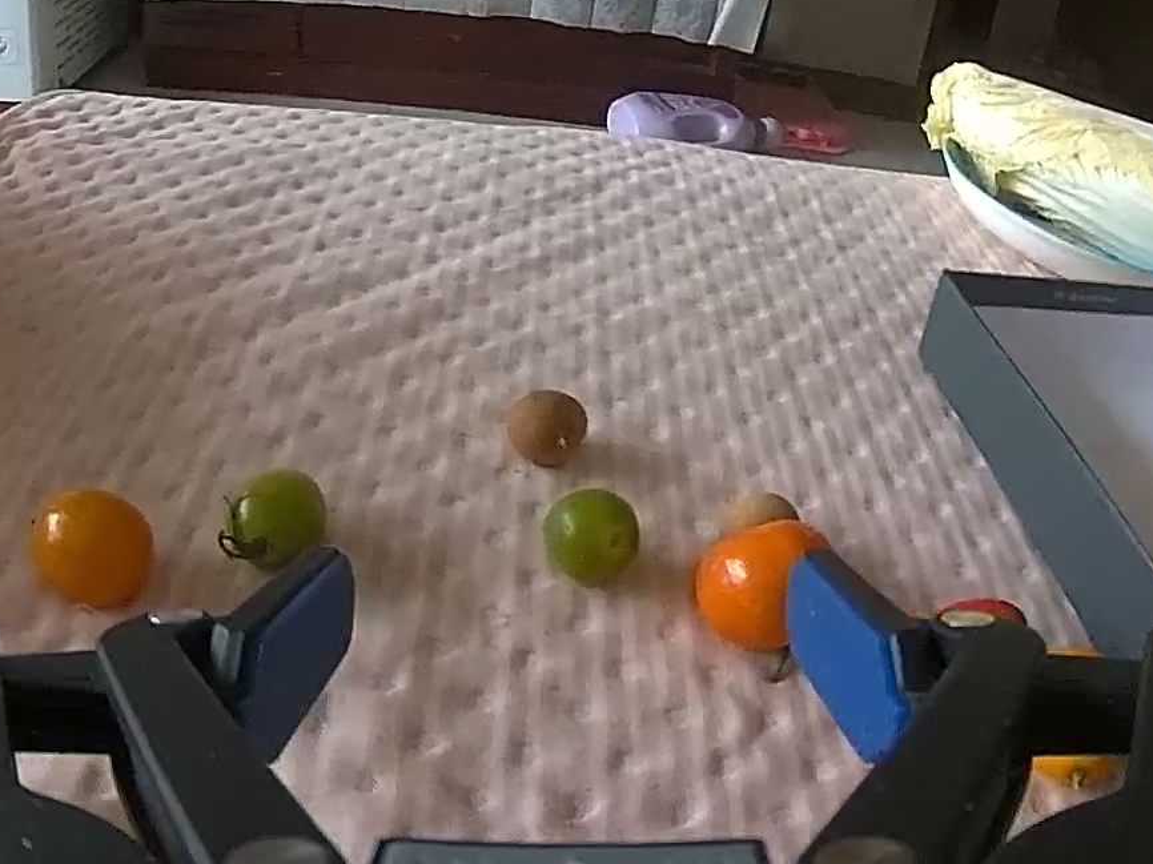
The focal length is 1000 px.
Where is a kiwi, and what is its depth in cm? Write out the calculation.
Position in the image: (542, 422)
Edge pixels: (509, 408), (581, 444)
Apparent span = sqrt((581 - 509)^2 + (444 - 408)^2) = 80 px
Actual span ≈ 2.6 cm
Depth = focal length * actual span / apparent span = 1000 * 2.6 / 80 = 32.5 cm
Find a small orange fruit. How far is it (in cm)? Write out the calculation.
Position in the image: (742, 579)
Edge pixels: (727, 639), (776, 521)
Apparent span = sqrt((776 - 727)^2 + (639 - 521)^2) = 128 px
Actual span ≈ 3.4 cm
Depth = focal length * actual span / apparent span = 1000 * 3.4 / 128 = 26.6 cm
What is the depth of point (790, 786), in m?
0.227
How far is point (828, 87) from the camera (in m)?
2.161
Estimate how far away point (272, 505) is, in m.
0.259
